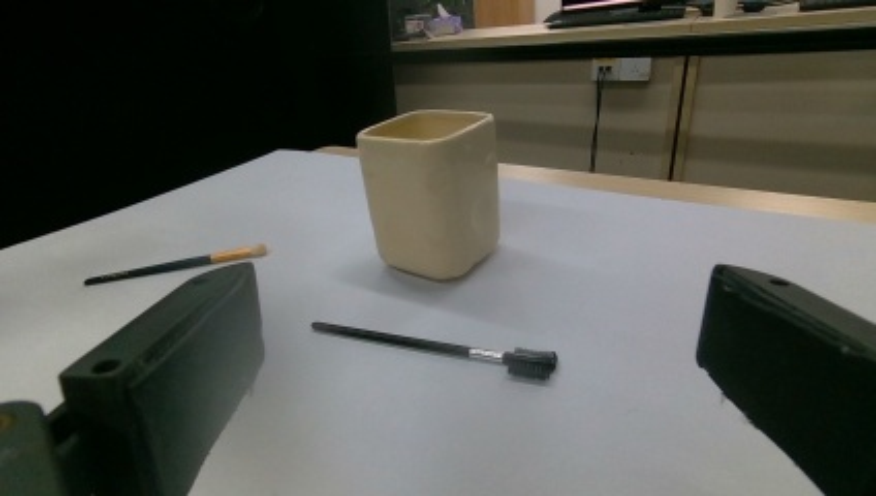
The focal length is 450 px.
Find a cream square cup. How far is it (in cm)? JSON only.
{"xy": [432, 191], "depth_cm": 29.8}
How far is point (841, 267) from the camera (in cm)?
30.2
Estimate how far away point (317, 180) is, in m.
0.590
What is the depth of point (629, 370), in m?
0.243
